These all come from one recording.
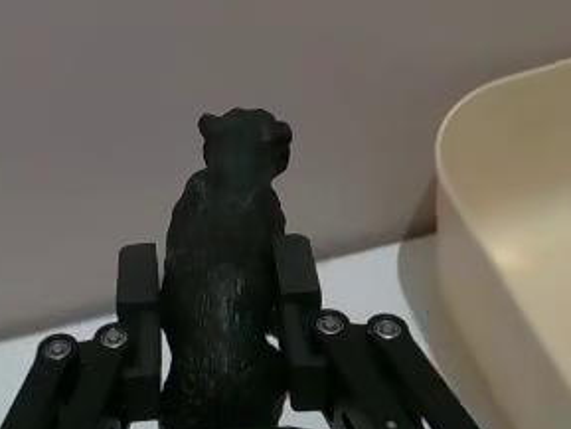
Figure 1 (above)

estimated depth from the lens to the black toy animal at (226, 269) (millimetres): 163
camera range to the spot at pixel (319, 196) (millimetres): 331
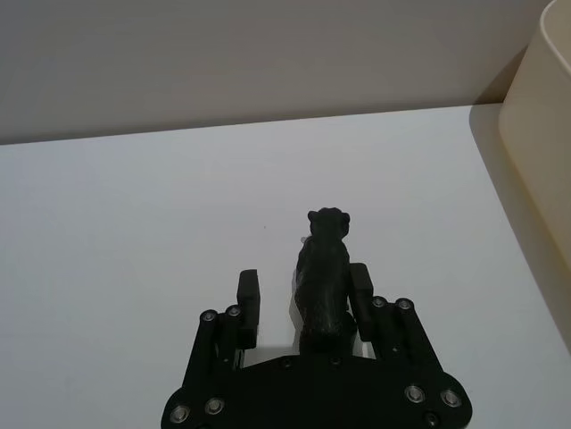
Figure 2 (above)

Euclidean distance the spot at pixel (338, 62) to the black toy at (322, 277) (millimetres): 156
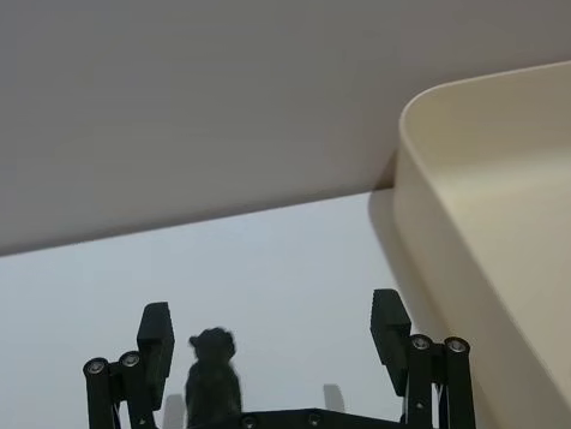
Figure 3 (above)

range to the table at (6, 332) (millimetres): 259
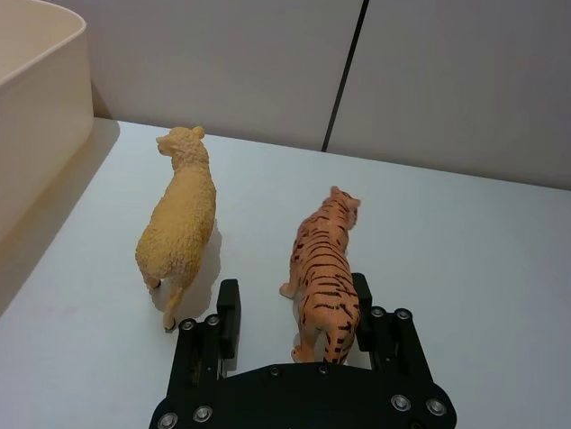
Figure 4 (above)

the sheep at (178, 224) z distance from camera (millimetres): 148
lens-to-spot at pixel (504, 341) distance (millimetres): 204
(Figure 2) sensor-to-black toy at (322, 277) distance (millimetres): 157
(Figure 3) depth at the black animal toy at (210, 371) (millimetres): 201
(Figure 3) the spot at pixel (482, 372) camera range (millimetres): 226
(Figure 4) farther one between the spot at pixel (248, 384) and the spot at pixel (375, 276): spot at pixel (375, 276)
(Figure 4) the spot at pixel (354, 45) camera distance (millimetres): 264
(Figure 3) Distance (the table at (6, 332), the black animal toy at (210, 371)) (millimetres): 141
